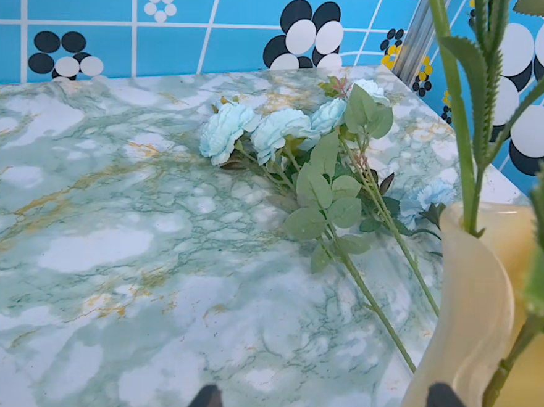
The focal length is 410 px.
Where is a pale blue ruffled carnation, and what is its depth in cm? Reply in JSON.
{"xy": [233, 121], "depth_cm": 45.6}
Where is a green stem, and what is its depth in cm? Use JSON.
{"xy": [332, 234], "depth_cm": 41.2}
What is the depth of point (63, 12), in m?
0.46
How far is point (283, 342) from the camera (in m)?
0.35
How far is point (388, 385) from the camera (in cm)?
34.5
